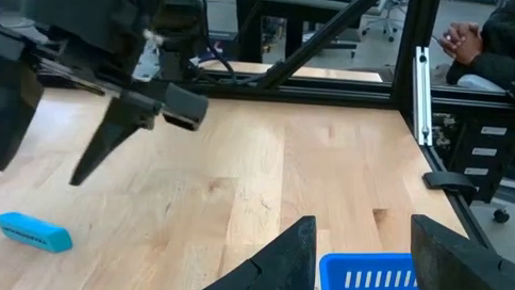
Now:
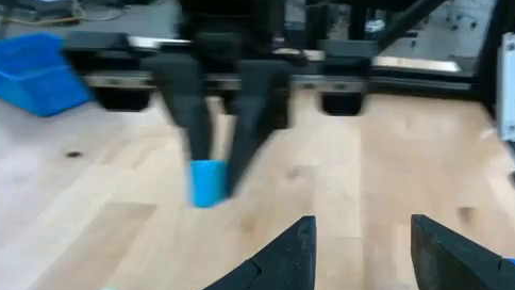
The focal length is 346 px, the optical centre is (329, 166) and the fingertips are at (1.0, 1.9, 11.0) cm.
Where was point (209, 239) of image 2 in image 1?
[117, 256]
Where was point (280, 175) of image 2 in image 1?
[201, 187]
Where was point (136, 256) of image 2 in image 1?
[32, 280]
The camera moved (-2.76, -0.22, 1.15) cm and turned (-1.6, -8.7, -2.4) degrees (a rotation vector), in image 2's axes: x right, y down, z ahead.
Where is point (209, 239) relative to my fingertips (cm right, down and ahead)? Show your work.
In image 1: (117, 256)
Lens distortion: small
Without the rotation = (117, 256) rotated by (1.6, 8.7, 2.4) degrees = (182, 232)
Shift in x = 182 - 209 = -27 px
Pixels from centre = 182 - 329 = -147 px
Depth = (focal length × move right - pixels from centre × move ahead) / shift = (346 × (-2.76) - (-147) × 1.15) / (-27) = (-954.96 - (-169.05)) / (-27) = -785.91 / (-27) = 29.1 cm
Right of the camera = (x - centre x) × depth / focal length = (209 - 329) × 29.1 / 346 = -10.1 cm
Down from the camera = (y - centre y) × depth / focal length = (239 - 166) × 29.1 / 346 = 6.1 cm
From the fingertips = (right, down, depth) - fingertips = (-10.1, 6.1, 29.1) - (1.0, 1.9, 11.0) = (-11.1, 4.2, 18.1) cm
Would the fingertips close on that exact spot? no
